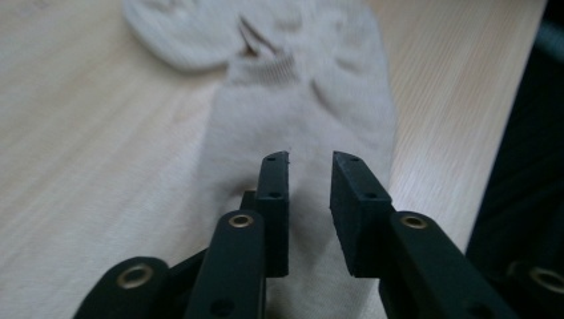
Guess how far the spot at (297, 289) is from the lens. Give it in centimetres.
10.8 centimeters

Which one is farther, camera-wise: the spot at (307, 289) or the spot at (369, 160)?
the spot at (369, 160)

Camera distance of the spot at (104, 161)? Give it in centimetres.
12.2 centimeters

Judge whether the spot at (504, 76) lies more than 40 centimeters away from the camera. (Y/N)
N

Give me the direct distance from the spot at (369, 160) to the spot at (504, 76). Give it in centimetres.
10.5 centimeters

